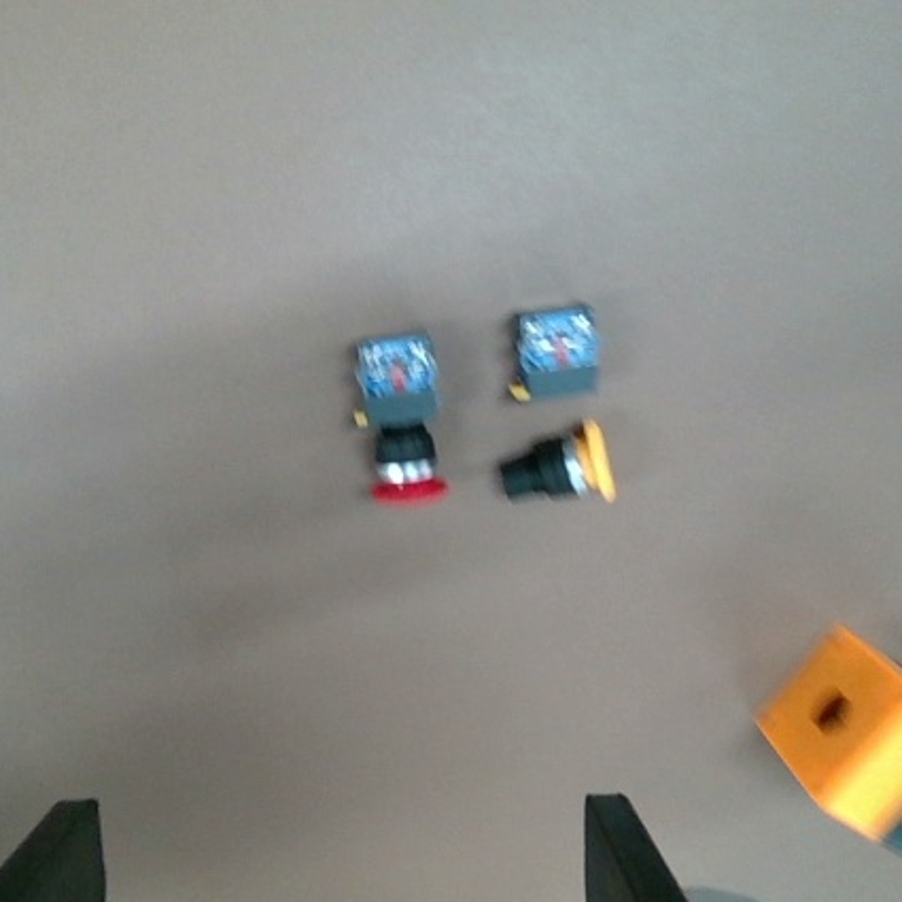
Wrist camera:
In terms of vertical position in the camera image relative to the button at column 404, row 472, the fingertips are further down.
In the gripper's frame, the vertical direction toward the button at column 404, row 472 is up.
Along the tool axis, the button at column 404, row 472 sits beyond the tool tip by 22.8 cm.
